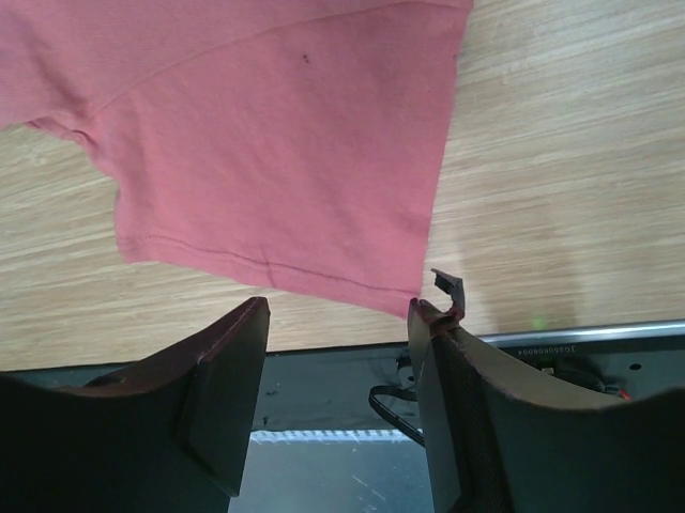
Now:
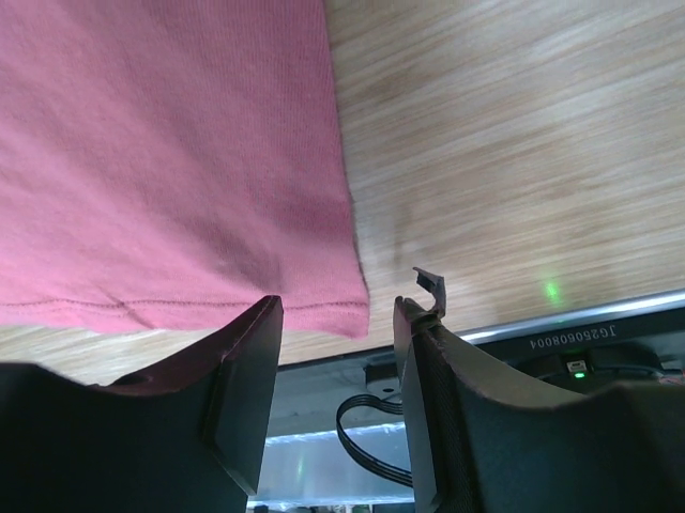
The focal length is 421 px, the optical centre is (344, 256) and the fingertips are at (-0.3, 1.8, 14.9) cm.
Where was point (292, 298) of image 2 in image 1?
[374, 280]
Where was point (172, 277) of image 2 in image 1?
[309, 250]
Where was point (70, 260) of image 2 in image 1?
[256, 225]
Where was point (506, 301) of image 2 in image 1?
[506, 313]
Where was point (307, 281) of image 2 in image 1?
[388, 269]
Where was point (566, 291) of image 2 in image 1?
[544, 311]
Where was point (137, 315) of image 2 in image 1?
[271, 275]
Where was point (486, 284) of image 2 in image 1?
[494, 295]
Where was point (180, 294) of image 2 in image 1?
[306, 264]
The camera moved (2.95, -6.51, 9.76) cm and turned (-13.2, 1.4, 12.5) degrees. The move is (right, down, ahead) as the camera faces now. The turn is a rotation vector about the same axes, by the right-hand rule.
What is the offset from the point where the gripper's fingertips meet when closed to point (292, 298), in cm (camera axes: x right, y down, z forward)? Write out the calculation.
In image 1: (374, 280)
Lens distortion: small
With the camera's turn undone = (374, 280) rotated by (13.2, -1.4, -12.5) degrees = (358, 177)
Shift in y = 177 - 298 = -121 px
Pixels from centre = 177 - 256 = -79 px
Depth = (focal length · move down - pixels from centre · move ahead) / shift = (421 · (-6.51) - (-79) · 9.76) / (-121) = (-2740.71 - (-771.04)) / (-121) = -1969.67 / (-121) = 16.3 cm
Right of the camera = (x - centre x) · depth / focal length = (292 - 344) · 16.3 / 421 = -2.0 cm
Down from the camera = (y - centre y) · depth / focal length = (298 - 256) · 16.3 / 421 = 1.6 cm
From the fingertips = (right, down, depth) - fingertips = (-2.0, 1.6, 16.3) - (-0.3, 1.8, 14.9) = (-1.7, -0.2, 1.4) cm
Would the fingertips close on that exact spot? maybe
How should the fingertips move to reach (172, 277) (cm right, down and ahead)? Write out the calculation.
In image 1: (309, 250)
Lens distortion: small
With the camera's turn undone = (309, 250) rotated by (13.2, -1.4, -12.5) degrees = (286, 161)
Shift in y = 161 - 277 = -116 px
Pixels from centre = 161 - 256 = -95 px
Depth = (focal length · move down - pixels from centre · move ahead) / shift = (421 · (-6.51) - (-95) · 9.76) / (-116) = (-2740.71 - (-927.2)) / (-116) = -1813.51 / (-116) = 15.6 cm
Right of the camera = (x - centre x) · depth / focal length = (172 - 344) · 15.6 / 421 = -6.4 cm
Down from the camera = (y - centre y) · depth / focal length = (277 - 256) · 15.6 / 421 = 0.8 cm
From the fingertips = (right, down, depth) - fingertips = (-6.4, 0.8, 15.6) - (-0.3, 1.8, 14.9) = (-6.1, -1.0, 0.7) cm
Would the fingertips close on that exact spot? no
